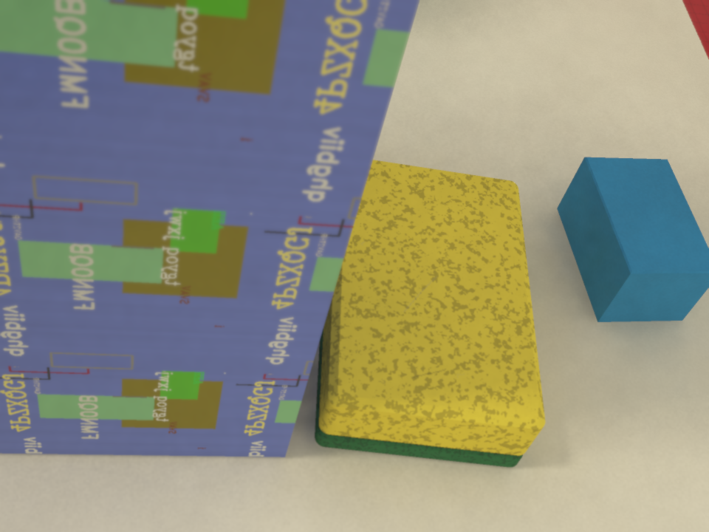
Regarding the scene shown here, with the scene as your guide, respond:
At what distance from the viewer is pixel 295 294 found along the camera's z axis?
0.191 meters

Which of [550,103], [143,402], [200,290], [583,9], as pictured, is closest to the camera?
[200,290]

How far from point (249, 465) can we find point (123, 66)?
0.426 feet

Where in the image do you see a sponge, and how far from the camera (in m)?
(432, 324), 0.252 m

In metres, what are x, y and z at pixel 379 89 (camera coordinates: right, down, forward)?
(0.004, -0.027, 0.150)

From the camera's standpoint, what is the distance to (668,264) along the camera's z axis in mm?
280

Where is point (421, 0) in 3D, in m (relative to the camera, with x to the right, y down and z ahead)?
(0.026, -0.104, 0.379)

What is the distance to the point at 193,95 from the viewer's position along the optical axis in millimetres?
148

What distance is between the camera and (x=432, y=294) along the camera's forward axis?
0.258 meters

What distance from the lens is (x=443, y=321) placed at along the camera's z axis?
0.254 meters

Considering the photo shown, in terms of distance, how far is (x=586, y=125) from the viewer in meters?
0.351

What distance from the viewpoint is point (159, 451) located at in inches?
9.40

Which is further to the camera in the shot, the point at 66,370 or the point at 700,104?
the point at 700,104

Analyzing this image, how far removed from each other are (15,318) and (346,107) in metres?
0.083

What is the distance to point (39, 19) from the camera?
0.135m

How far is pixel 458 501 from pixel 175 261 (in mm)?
111

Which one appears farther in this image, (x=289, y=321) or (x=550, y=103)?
(x=550, y=103)

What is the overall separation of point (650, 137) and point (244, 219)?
0.742 ft
